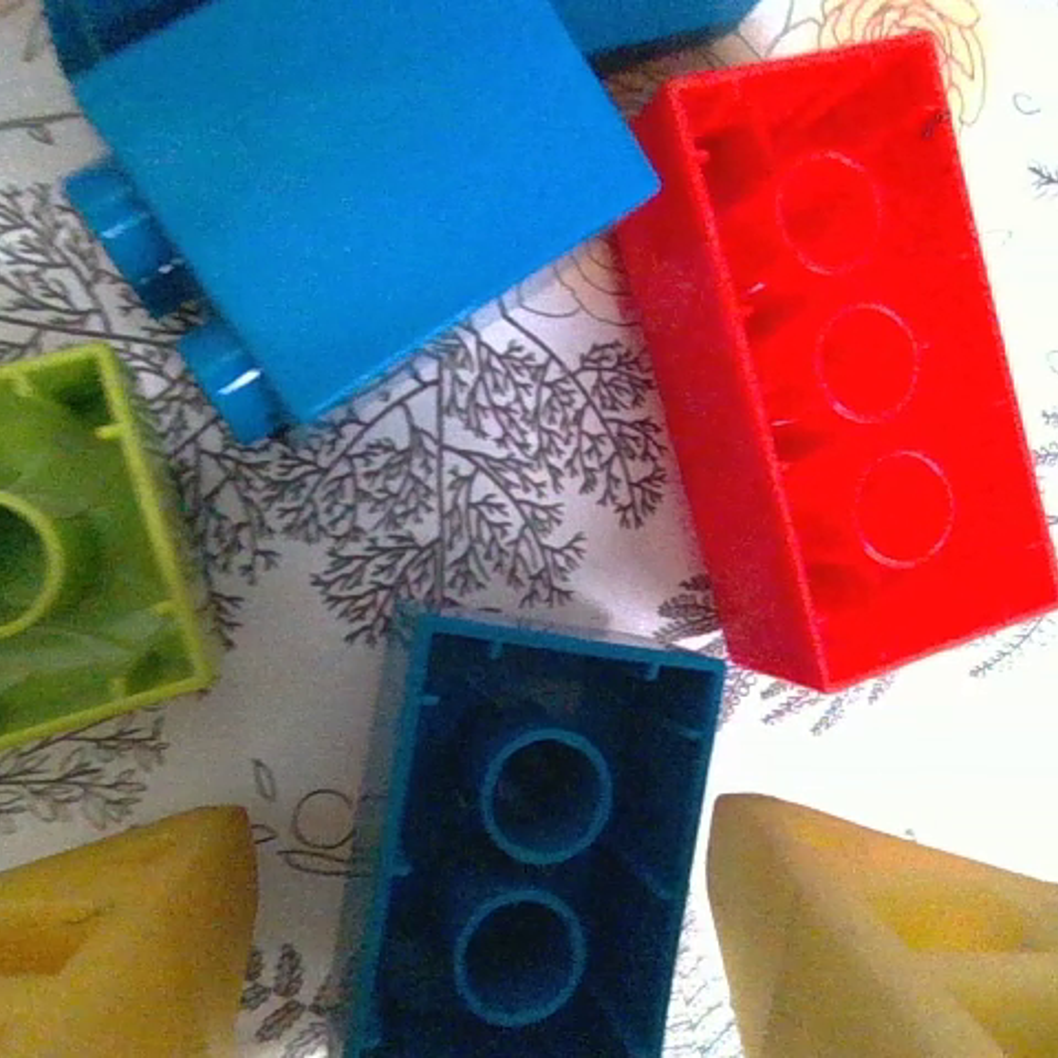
(1) Which side of the blue brick near (530, 814) needs a block so the red lego near (807, 276) can't slide sideways into it, right or left, from the camera's view?
Solution: right
(2) Turn the image a quarter turn counterclockwise. Which of the blue brick near (530, 814) or the red lego near (807, 276) would then be further right?
Solution: the blue brick
(3) If a visual-servo error is the red lego near (807, 276)'s pixel position minus the blue brick near (530, 814)'s, does the x part of that error point left or right?
Solution: right
(4) Using the usual image convention with the origin at the top-left corner, which has a smaller row index: the red lego near (807, 276) or the blue brick near (530, 814)?
Solution: the red lego
